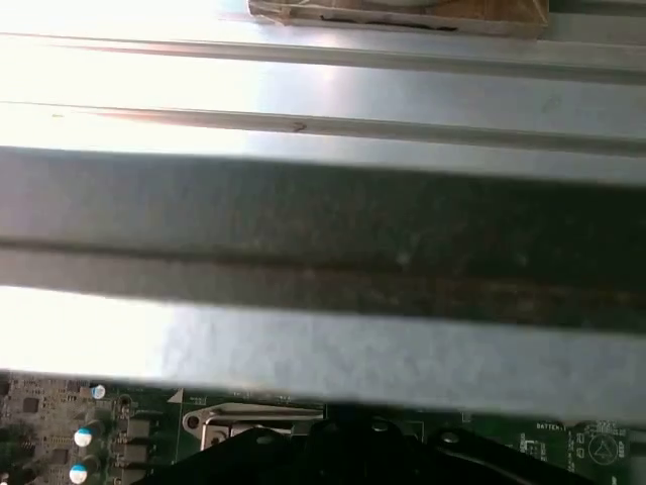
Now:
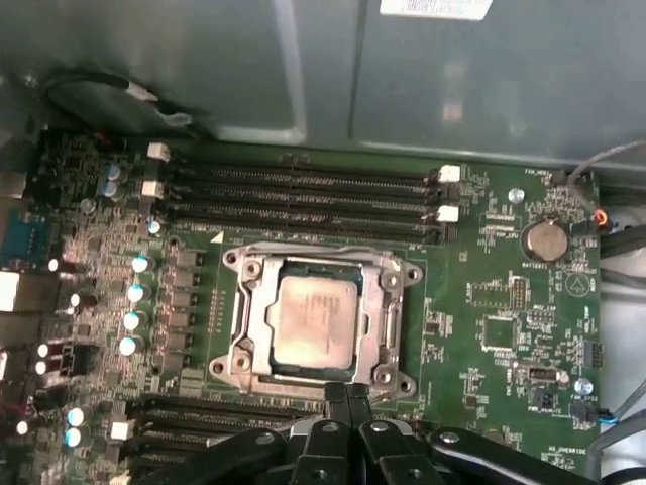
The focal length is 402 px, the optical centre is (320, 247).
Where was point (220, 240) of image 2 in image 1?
[179, 400]
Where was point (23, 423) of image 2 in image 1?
out of view
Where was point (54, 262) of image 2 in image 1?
out of view
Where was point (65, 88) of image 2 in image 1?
out of view
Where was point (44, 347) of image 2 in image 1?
out of view
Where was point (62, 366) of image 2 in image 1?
out of view
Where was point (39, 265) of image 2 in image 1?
out of view
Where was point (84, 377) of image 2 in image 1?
out of view
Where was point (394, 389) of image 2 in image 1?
out of view
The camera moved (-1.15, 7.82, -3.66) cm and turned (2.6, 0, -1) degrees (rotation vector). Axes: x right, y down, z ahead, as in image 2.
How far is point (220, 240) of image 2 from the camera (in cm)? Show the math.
Match in image 1: (179, 400)
Lens distortion: small
Without the rotation = (179, 400) rotated by (-2.6, 0, 1) degrees = (174, 419)
Shift in y = 419 - 240 = 179 px
Pixels from centre = 419 - 247 = 172 px
Depth = (focal length · move down - pixels from centre · move ahead) / shift = (402 · 7.82 - 172 · (-3.66)) / 179 = (3143.64 - (-629.52)) / 179 = 3773.16 / 179 = 21.1 cm
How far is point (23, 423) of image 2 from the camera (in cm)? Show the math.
Match in image 1: out of view, so can't triangulate
Depth ≈ 18.8 cm
